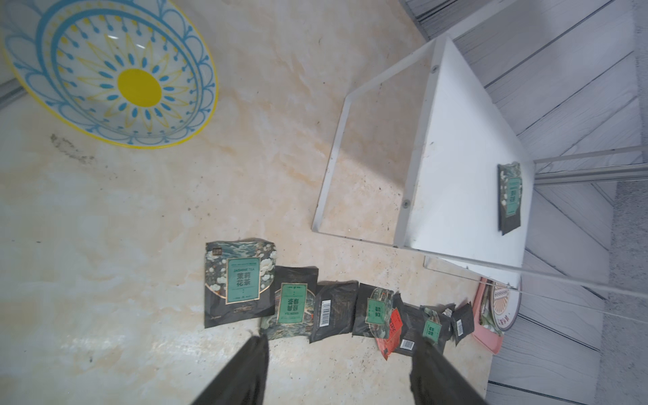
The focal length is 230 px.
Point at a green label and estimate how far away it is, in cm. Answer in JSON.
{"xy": [511, 195], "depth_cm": 30.3}
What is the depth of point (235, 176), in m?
0.267
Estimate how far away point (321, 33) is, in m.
0.322
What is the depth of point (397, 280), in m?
0.432
